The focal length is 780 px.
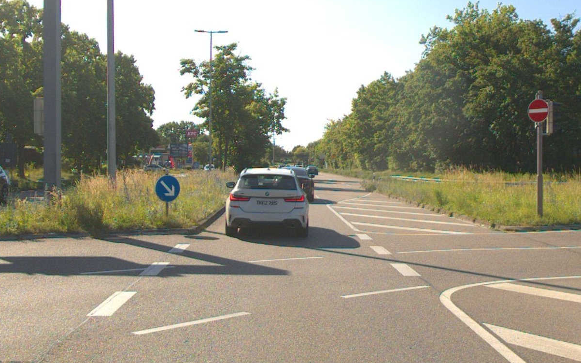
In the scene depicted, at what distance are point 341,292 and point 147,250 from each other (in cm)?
543

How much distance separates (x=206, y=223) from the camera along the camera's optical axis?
19378 mm

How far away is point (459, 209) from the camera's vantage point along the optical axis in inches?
989

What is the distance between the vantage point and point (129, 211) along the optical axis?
17679 mm

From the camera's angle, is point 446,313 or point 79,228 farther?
point 79,228

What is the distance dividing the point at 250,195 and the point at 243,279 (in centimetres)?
545

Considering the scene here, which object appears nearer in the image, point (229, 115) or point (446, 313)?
point (446, 313)

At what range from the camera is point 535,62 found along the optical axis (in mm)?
62478

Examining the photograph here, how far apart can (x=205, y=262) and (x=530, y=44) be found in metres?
54.9

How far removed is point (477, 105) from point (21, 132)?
38.3m

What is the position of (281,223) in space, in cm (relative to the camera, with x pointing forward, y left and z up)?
(1580, 19, -80)

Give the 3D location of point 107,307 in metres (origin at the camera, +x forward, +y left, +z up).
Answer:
(8.41, 1.96, -1.28)

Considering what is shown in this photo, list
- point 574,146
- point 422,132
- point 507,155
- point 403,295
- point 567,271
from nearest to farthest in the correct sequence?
point 403,295 < point 567,271 < point 574,146 < point 507,155 < point 422,132

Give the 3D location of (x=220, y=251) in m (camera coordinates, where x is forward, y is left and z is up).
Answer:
(13.74, 1.22, -1.18)

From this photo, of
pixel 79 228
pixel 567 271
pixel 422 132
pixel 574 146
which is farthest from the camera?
pixel 422 132

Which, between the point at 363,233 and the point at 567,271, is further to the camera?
the point at 363,233

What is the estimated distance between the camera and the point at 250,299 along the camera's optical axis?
878 cm

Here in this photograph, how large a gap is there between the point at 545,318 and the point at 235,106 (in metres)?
54.1

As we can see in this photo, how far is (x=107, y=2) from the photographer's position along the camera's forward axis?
22.4 meters

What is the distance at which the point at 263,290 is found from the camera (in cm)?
960

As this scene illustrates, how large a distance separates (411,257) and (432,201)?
16.8 metres

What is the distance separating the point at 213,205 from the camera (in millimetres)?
23791

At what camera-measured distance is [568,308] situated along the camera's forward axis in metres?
8.50
